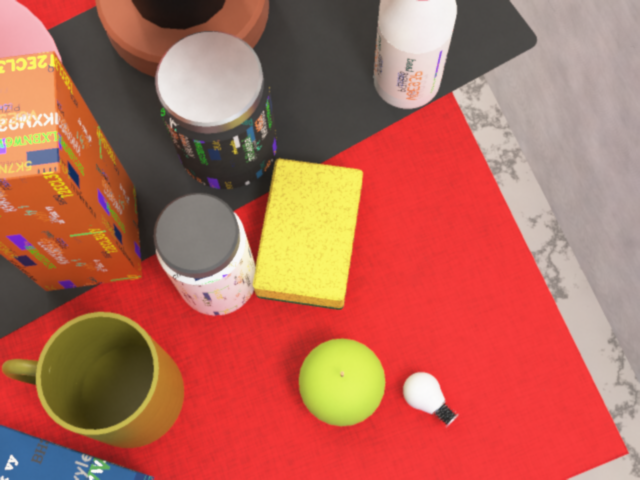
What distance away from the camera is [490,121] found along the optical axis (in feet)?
5.043

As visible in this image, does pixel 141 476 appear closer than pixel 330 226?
Yes

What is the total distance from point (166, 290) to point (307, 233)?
0.391 ft

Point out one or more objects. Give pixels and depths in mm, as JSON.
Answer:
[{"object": "sponge", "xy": [308, 234], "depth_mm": 650}, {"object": "bulb", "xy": [427, 396], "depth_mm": 620}]

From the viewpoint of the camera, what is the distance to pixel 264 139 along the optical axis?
649 millimetres

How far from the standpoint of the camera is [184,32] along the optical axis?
70.2 centimetres

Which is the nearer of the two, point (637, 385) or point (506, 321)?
point (506, 321)

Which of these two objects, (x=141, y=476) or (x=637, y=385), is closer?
(x=141, y=476)

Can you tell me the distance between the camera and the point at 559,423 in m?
0.638

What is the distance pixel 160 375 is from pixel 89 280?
0.136 meters

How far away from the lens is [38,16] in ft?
2.463

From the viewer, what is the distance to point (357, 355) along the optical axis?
60.3 cm

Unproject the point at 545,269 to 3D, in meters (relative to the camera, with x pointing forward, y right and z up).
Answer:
(1.452, 0.373, -0.049)

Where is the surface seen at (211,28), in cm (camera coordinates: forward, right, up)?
(70.3, -8.7, 16.9)

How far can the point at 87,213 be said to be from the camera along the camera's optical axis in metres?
0.534

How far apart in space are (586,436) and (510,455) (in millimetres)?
57

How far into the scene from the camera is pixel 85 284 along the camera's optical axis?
67.0cm

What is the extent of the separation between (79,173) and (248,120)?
0.136 meters
